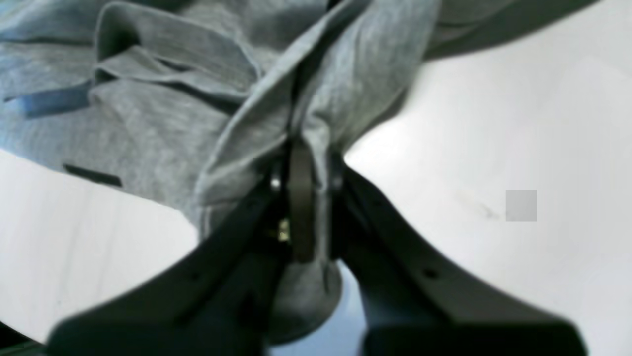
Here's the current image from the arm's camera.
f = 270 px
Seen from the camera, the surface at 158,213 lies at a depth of 157 mm.
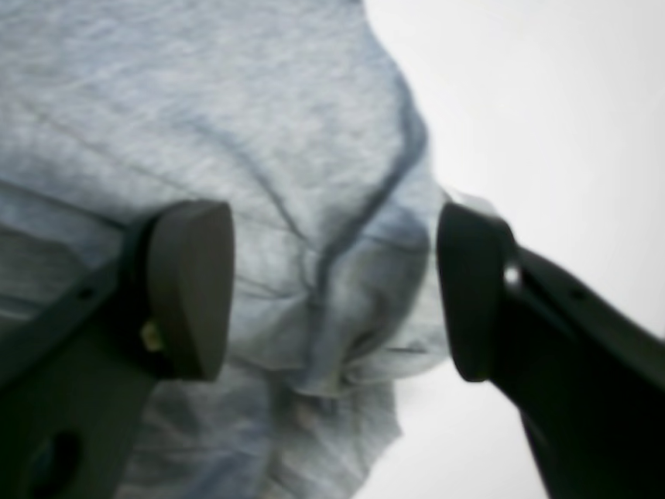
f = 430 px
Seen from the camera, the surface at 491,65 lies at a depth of 201 mm.
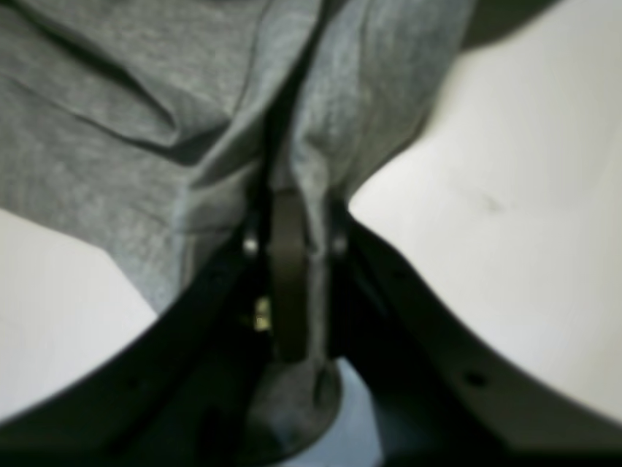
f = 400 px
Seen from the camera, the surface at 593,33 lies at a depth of 147 mm.
